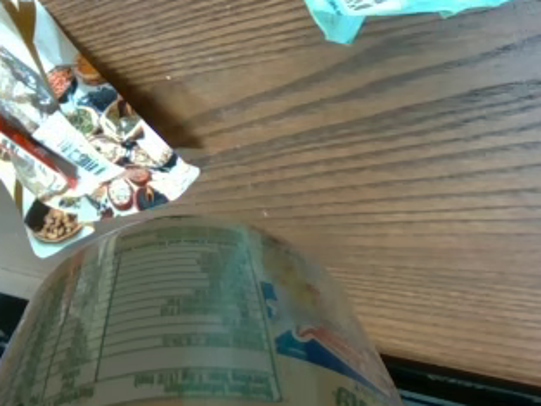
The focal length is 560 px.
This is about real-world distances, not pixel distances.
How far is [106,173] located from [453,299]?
6.60 inches

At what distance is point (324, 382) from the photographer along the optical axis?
73 mm

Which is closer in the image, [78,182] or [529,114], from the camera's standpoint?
[529,114]

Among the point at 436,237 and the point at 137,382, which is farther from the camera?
the point at 436,237

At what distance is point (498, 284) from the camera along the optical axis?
237 millimetres

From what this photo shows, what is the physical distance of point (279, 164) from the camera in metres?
0.241

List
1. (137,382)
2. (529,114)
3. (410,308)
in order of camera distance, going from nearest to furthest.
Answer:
(137,382) < (529,114) < (410,308)

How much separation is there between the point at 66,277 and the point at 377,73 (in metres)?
0.125

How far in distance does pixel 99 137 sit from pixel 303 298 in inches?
6.90

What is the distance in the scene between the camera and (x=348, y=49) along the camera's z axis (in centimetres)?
18.2

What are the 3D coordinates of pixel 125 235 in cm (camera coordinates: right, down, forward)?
(-2.6, 0.6, 9.9)

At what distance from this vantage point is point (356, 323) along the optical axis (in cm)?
9.7

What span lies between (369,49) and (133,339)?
133 mm

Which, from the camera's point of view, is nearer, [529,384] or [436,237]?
[436,237]

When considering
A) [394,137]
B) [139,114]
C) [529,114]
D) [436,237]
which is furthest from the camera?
[139,114]

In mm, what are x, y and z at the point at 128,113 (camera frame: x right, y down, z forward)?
(-60, -38, 236)

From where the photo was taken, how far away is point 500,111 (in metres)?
0.176

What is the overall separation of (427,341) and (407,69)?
0.559 ft

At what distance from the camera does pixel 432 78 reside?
0.579 ft

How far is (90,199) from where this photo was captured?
0.290 metres

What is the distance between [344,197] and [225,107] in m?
0.061

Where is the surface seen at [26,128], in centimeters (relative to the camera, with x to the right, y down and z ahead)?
(-11.0, -3.4, 24.4)

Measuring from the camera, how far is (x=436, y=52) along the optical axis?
17.0 cm
